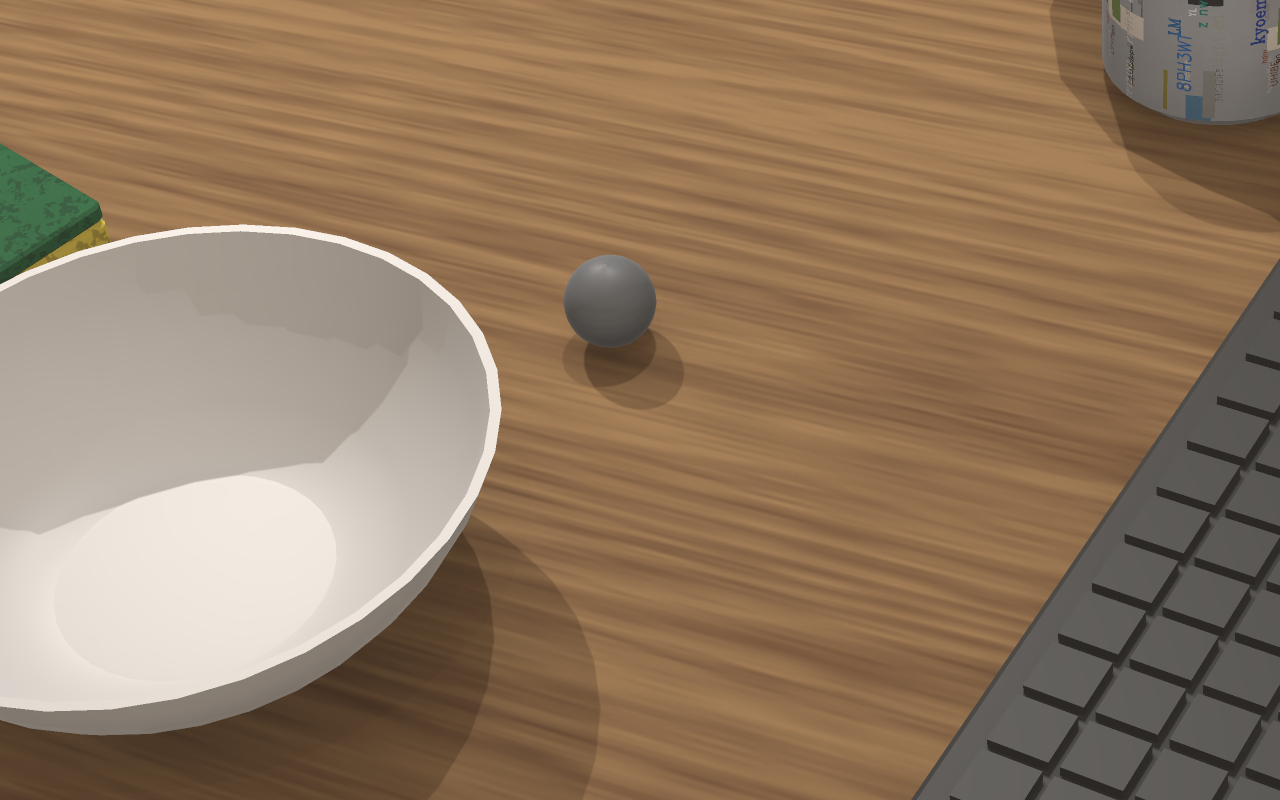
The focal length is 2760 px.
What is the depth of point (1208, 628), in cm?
67.3
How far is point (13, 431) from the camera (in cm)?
77.1
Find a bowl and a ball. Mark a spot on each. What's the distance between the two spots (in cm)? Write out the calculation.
Bowl: pixel (223, 469), depth ~ 77.5 cm
Ball: pixel (609, 301), depth ~ 78.2 cm
Offset across the image ~ 11.8 cm
Depth offset = 78.2 - 77.5 = 0.7 cm
Total distance = sqrt(offset across the image**2 + depth offset**2) = sqrt(11.8**2 + 0.7**2) = 11.8 cm
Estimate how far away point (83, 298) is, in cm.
78.0
